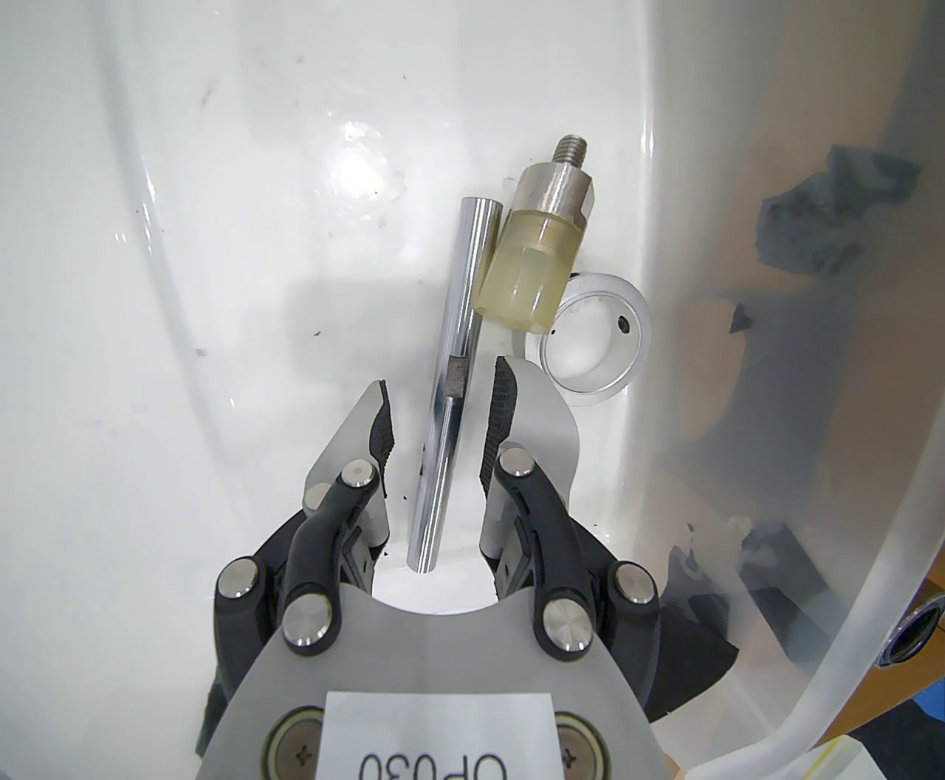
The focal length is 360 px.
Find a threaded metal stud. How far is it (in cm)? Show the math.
Position in the image: (537, 244)
Endpoints: (508, 327), (575, 138)
Apparent size = sqrt((575 - 508)**2 + (327 - 138)**2) = 201 px
Physical size ~ 6.5 cm
Depth = focal length * physical size / apparent size = 360 * 6.5 / 201 = 11.6 cm
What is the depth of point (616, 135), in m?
0.121
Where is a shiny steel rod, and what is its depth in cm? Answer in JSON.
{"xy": [450, 368], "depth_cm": 13.4}
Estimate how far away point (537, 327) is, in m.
0.120
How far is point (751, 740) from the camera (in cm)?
9.9
